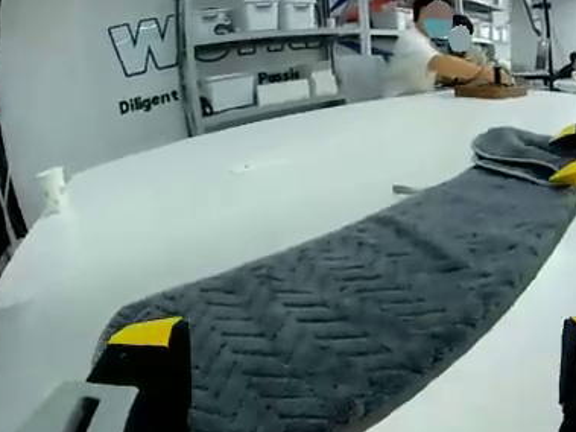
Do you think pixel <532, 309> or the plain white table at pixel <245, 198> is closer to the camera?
pixel <532, 309>
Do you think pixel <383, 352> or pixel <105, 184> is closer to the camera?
pixel <383, 352>
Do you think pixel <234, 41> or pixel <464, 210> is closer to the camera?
pixel <464, 210>
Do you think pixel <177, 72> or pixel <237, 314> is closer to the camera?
pixel <237, 314>
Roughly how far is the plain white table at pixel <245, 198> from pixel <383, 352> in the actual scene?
approximately 33.0 centimetres
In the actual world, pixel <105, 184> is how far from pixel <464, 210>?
approximately 76.1 centimetres
